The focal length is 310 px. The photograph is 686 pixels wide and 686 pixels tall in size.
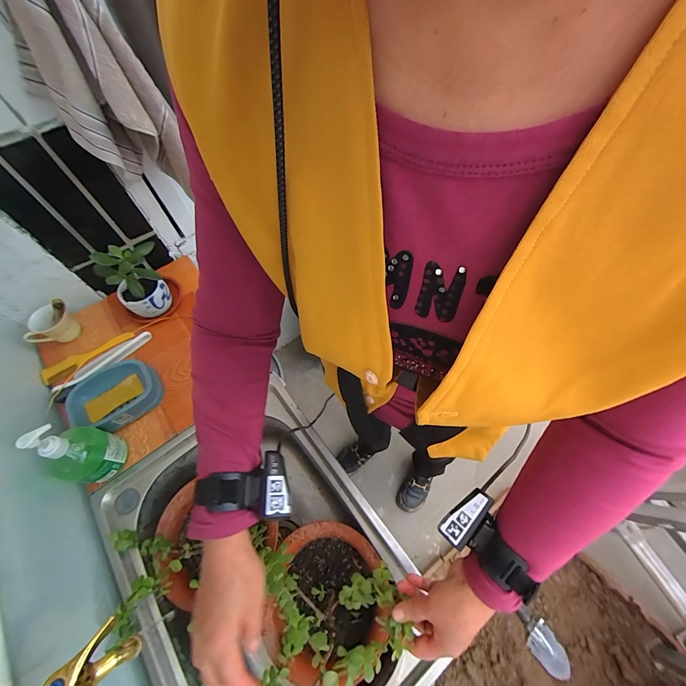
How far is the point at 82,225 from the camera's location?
722 millimetres

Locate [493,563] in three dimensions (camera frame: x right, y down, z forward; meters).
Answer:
(0.153, 0.224, 0.316)

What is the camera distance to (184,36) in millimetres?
167

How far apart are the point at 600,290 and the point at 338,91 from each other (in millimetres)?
159

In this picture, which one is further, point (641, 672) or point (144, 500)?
point (641, 672)

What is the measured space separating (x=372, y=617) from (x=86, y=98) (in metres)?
0.936

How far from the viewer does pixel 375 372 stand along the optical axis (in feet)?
0.783

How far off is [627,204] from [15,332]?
107.5 cm

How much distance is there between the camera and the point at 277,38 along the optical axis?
0.139 m

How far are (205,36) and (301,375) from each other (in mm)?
1189

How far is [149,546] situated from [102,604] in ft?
0.277

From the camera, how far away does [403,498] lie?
1.133m

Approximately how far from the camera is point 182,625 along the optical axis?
49.9cm

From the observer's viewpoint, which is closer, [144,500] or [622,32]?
[622,32]

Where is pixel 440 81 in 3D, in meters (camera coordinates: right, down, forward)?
(0.042, -0.114, 0.136)

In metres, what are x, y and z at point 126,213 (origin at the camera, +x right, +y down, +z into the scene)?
(-0.515, -0.308, 0.739)

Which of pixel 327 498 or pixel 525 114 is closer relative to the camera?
pixel 525 114

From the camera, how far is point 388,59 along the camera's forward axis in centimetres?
13.7

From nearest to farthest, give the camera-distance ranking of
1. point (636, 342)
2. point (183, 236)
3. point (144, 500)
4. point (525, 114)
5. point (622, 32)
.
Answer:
point (622, 32) → point (525, 114) → point (636, 342) → point (144, 500) → point (183, 236)

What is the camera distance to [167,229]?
75.7 cm

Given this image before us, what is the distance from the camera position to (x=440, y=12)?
4.73 inches

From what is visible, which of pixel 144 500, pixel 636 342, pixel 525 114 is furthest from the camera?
pixel 144 500

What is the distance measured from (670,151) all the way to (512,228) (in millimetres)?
56
